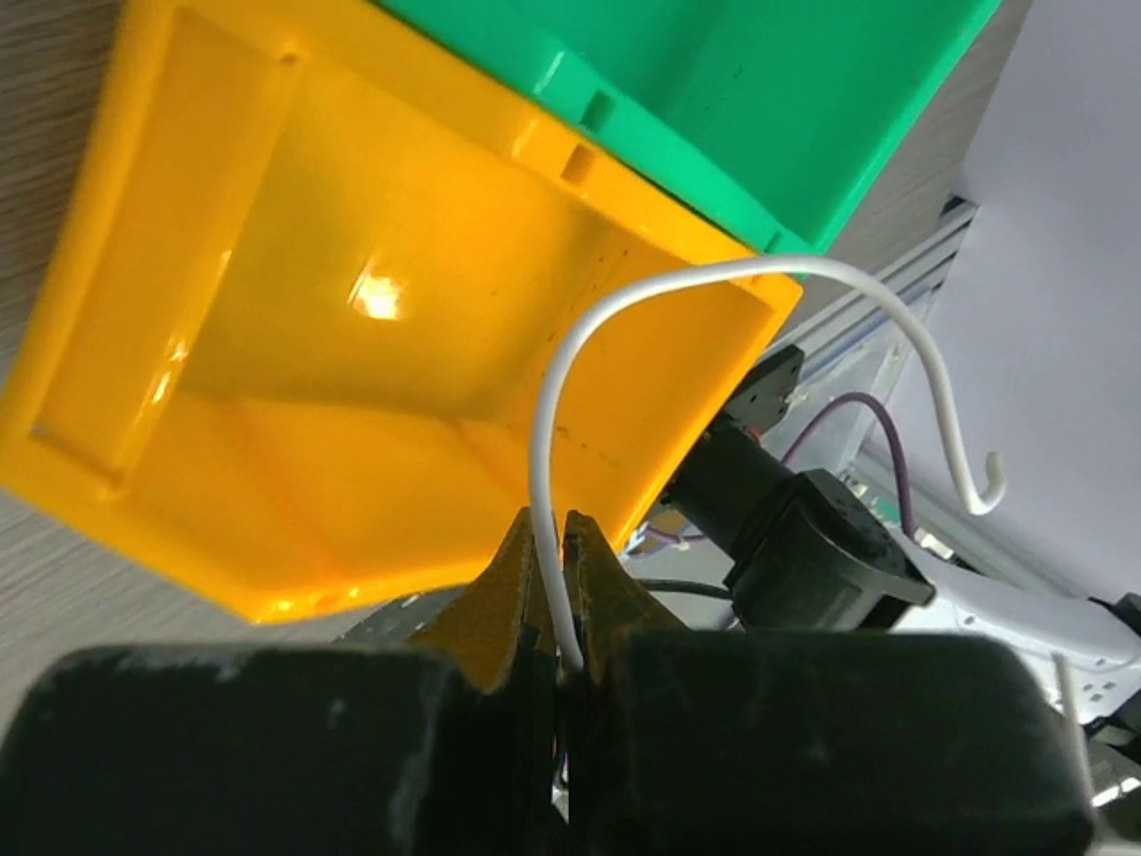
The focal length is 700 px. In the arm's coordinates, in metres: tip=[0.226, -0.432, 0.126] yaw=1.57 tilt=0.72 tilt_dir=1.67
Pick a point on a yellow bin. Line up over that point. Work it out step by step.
Yellow bin: at (334, 248)
Going straight down, the gripper lands at: (326, 300)
Offset right in the image ≈ 0.006 m
Offset up in the image ≈ 0.015 m
Image right, in the arm's axes = (cos(yaw), sin(yaw)) = (cos(1.57), sin(1.57)) = (0.001, 1.000)
Image up, in the arm's axes = (-sin(yaw), cos(yaw)) = (-1.000, 0.001)
Move = offset right × image right + offset up × image up = 0.006 × (0.001, 1.000) + 0.015 × (-1.000, 0.001) = (-0.015, 0.006) m
Target = tip + move = (0.226, -0.432) + (-0.015, 0.006) = (0.211, -0.426) m
Distance to move = √((-0.015)² + 0.006²) = 0.016 m
Lined up before moving (within 0.02 m)? 0.016 < 0.02, so yes
